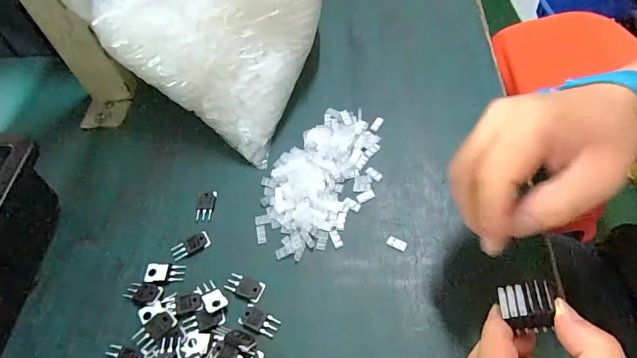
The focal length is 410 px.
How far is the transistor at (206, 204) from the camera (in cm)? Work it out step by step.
Endpoints: (209, 191), (203, 221)
Physical size ≈ 2.8 cm
Size in pixels = sqrt((209 - 203)^2 + (221 - 191)^2) = 31 px
Distance from the camera = focal length * physical size / size in pixels = 410 * 2.8 / 31 = 37.0 cm
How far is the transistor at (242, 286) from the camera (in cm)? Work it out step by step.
Endpoints: (226, 281), (262, 295)
Physical size ≈ 3.0 cm
Size in pixels = sqrt((262 - 226)^2 + (295 - 281)^2) = 39 px
Distance from the camera = focal length * physical size / size in pixels = 410 * 3.0 / 39 = 31.5 cm
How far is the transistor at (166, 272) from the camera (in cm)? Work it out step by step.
Endpoints: (145, 272), (184, 275)
Physical size ≈ 3.2 cm
Size in pixels = sqrt((184 - 145)^2 + (275 - 272)^2) = 39 px
Distance from the camera = focal length * physical size / size in pixels = 410 * 3.2 / 39 = 33.6 cm
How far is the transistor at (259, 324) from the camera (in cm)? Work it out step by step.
Endpoints: (244, 313), (275, 332)
Physical size ≈ 2.8 cm
Size in pixels = sqrt((275 - 244)^2 + (332 - 313)^2) = 36 px
Distance from the camera = focal length * physical size / size in pixels = 410 * 2.8 / 36 = 31.9 cm
